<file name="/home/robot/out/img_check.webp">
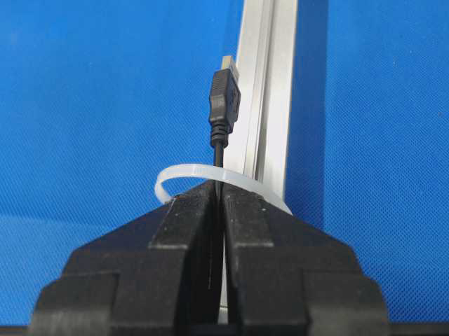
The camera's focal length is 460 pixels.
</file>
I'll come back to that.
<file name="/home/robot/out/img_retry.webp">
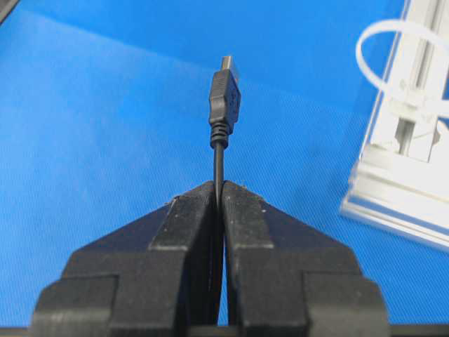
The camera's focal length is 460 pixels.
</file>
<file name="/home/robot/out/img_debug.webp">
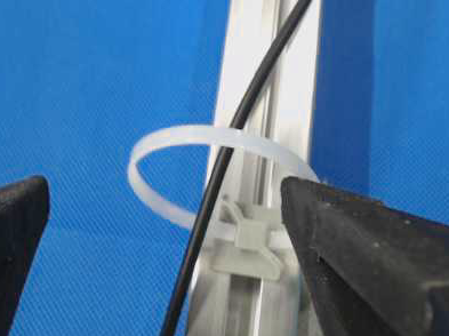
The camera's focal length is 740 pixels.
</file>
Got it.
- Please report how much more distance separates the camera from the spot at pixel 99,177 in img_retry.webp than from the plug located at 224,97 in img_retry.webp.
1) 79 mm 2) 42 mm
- 1)
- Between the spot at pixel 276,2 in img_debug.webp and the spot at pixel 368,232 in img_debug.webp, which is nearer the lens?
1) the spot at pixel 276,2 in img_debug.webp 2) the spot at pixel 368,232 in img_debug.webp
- 2)
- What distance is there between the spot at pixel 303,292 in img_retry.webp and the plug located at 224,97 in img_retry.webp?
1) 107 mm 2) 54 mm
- 1)
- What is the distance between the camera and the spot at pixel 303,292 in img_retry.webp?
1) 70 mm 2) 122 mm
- 1)
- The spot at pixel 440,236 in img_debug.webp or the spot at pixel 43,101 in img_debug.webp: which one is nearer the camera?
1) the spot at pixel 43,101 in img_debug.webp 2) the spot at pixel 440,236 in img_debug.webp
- 2)
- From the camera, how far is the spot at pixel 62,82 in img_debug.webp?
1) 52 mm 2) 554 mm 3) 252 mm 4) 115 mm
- 3)
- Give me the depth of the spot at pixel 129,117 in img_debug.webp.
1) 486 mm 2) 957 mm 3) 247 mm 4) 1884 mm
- 3)
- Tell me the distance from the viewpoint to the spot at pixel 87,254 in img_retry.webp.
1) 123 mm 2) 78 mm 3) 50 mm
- 2)
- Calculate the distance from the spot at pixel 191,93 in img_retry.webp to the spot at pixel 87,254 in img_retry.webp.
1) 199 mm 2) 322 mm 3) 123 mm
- 1)
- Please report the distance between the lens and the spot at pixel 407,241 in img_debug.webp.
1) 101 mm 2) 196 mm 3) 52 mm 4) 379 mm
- 1)
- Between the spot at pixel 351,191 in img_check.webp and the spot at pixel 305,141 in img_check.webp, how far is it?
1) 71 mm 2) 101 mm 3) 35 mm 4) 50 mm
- 3)
